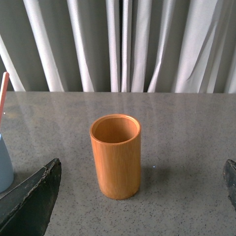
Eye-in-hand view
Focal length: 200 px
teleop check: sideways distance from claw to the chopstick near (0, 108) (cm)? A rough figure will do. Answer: Left: 22 cm
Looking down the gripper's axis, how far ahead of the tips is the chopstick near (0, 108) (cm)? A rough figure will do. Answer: Roughly 22 cm
